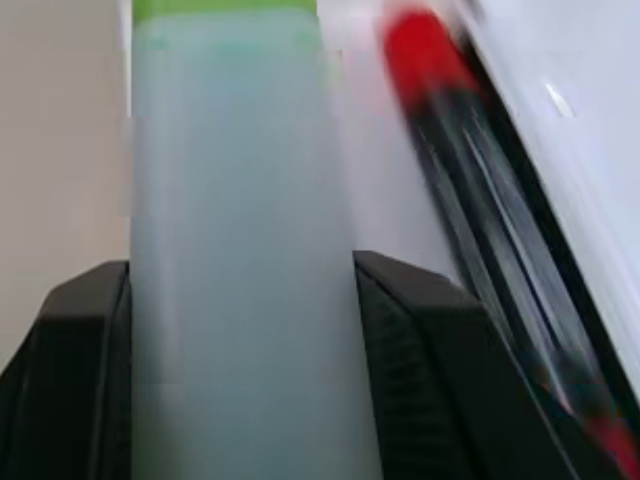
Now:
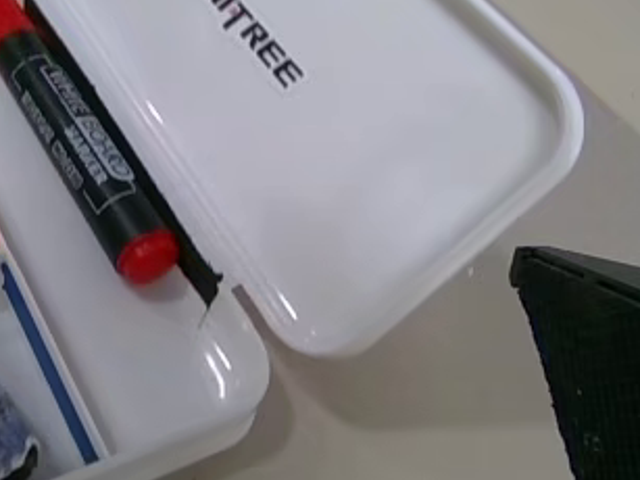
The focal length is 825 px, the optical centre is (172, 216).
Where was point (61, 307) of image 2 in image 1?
hidden
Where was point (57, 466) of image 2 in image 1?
out of view
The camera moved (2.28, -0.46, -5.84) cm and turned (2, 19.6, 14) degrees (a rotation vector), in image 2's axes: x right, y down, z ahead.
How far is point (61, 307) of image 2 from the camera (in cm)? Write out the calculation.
Match in image 1: hidden, so can't triangulate
Depth by eye ≈ 22.7 cm
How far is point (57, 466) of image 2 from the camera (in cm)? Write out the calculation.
Match in image 1: out of view, so can't triangulate
Depth by eye ≈ 19.6 cm
